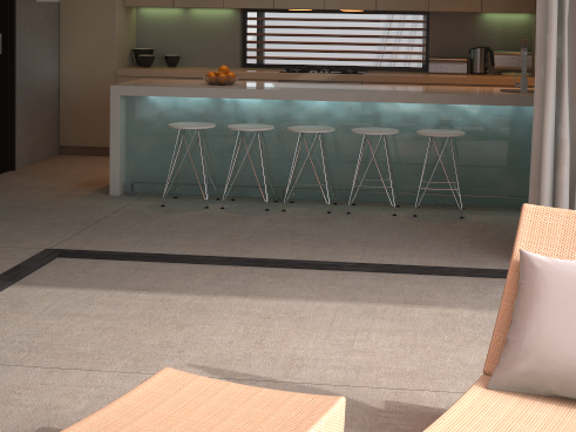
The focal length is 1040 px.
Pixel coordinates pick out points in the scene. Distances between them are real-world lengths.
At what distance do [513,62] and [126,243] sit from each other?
4965mm

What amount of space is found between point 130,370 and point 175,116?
4.15 metres

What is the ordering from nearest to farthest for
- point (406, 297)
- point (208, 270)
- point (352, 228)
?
point (406, 297), point (208, 270), point (352, 228)

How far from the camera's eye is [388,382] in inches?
180

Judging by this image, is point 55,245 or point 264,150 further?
point 264,150

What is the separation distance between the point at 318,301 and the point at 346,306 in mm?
183

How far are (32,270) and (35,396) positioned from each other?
1993mm

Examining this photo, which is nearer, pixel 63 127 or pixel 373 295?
pixel 373 295

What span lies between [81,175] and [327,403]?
6.44 metres

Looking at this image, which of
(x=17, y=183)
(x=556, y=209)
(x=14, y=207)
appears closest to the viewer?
(x=556, y=209)

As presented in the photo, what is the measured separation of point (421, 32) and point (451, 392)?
6797 millimetres

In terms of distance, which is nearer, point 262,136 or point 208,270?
point 208,270

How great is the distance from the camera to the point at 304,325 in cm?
533

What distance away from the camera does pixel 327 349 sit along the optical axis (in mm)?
4979

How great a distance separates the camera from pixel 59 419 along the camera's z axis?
4196mm

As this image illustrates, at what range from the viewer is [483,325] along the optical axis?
210 inches

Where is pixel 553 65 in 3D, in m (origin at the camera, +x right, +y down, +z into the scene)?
(1.58, -0.89, 6.06)

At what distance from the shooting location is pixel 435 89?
27.5 ft

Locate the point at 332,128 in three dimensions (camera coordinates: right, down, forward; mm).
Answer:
(344, -673, 8027)

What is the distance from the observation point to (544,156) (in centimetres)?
620

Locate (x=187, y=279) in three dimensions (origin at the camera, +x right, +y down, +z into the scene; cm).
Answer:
(-58, 36, 617)

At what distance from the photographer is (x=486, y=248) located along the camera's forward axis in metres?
6.87

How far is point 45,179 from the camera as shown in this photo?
370 inches
